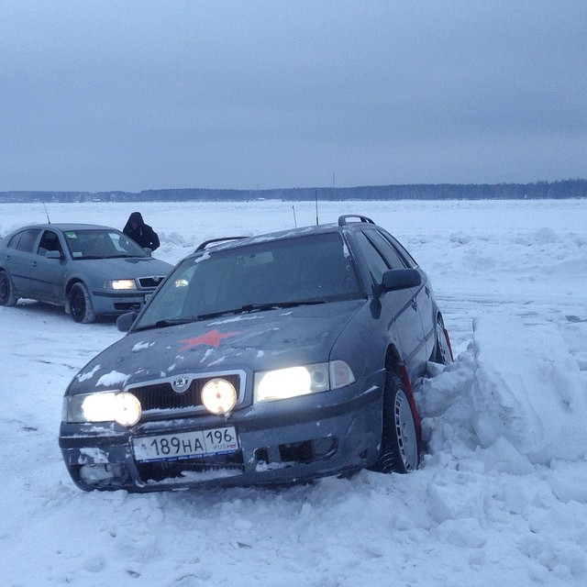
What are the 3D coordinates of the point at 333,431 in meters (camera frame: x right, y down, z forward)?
(0.19, 0.64, 3.27)

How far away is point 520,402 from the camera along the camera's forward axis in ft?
12.3

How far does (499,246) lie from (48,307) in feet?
33.0

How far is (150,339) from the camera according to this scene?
4.12 meters

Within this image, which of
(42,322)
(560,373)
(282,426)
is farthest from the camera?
(42,322)

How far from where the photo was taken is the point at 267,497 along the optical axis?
3.61m

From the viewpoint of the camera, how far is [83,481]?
144 inches

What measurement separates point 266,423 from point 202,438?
1.05ft

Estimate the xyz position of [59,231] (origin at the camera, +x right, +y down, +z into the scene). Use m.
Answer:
(-3.66, -0.97, 10.94)

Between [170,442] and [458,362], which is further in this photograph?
[458,362]

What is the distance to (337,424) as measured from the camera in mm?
3273

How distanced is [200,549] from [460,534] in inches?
45.4

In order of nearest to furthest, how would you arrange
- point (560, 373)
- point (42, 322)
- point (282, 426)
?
point (282, 426) < point (560, 373) < point (42, 322)

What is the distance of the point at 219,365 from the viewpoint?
133 inches

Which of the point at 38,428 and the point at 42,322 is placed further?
the point at 42,322

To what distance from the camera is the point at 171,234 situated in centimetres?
2216

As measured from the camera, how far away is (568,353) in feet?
14.4

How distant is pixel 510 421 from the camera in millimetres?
3723

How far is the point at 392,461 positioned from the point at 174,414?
44.7 inches

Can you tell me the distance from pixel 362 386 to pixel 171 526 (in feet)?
3.74

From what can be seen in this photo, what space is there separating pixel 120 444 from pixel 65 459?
43 cm

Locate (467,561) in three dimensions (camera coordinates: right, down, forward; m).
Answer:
(0.71, 1.10, 2.87)
